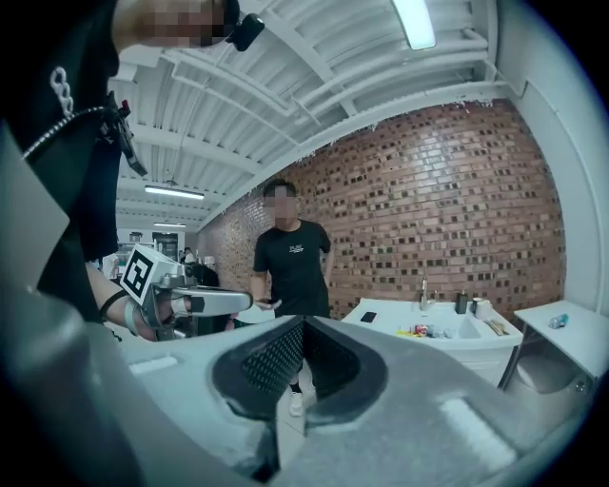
Input: Estimate, in the real 3D scene, the distance from the surface at (251, 219) to the surface at (308, 179). In m, please.
Output: 1.259
Input: Quick one: how much further out is the surface at (363, 233) than the surface at (420, 331) in m?
Output: 0.497
Input: From where this photo was taken, how far away is the surface at (381, 177) in m?
Output: 1.102
Input: For the surface at (308, 179) and the surface at (397, 172), how much farther from the camera is the first in m?
Output: 0.590
Input: The surface at (251, 219) — depth in m?
Output: 2.352
